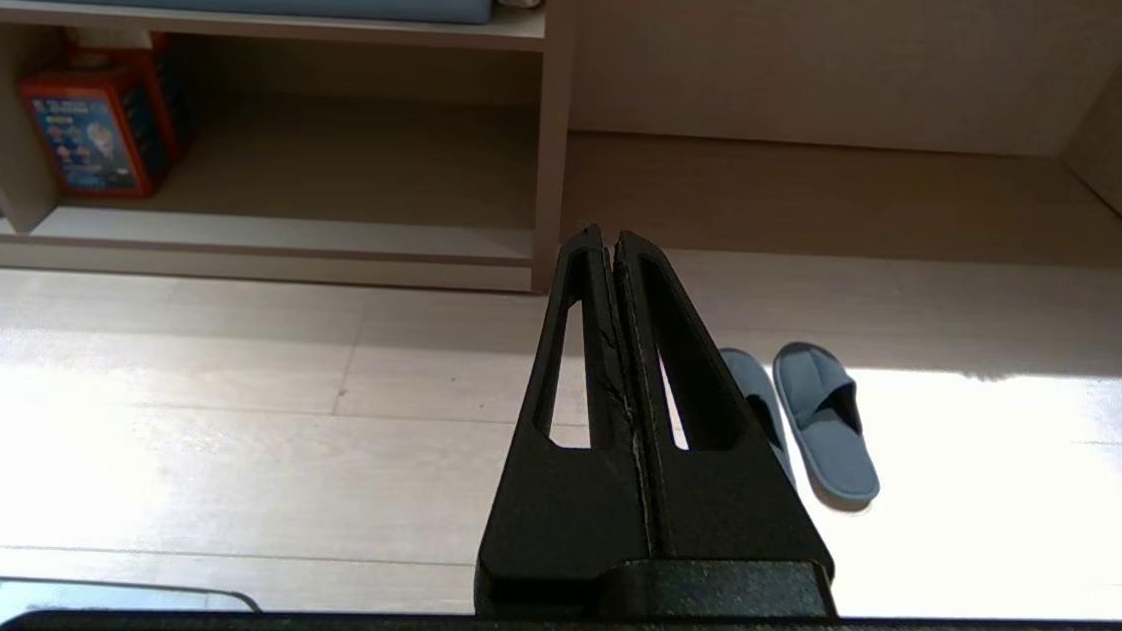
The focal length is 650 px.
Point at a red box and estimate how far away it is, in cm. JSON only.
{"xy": [87, 96], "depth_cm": 95.5}
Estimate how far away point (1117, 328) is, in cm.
107.4
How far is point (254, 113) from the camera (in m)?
1.279
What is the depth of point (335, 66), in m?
1.326
